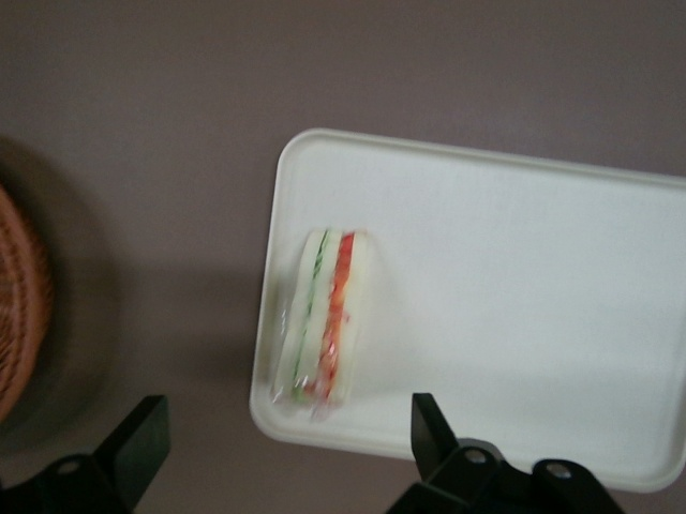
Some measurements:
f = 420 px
> Guess how far the sandwich at (322, 318) is from the lens. Tell me briefly.
Depth: 0.356 metres.
> Guess how far the surface at (152, 121) is from the lens. Tell me briefly.
Depth: 0.350 metres.
> Guess how far the surface at (202, 101) is from the lens. Tell me briefly.
Depth: 0.347 metres.
> Guess how far the surface at (287, 322) is from the lens. Tell me briefly.
Depth: 0.361 metres.
> Guess how far the surface at (116, 348) is from the lens. Tell me briefly.
Depth: 0.369 metres.
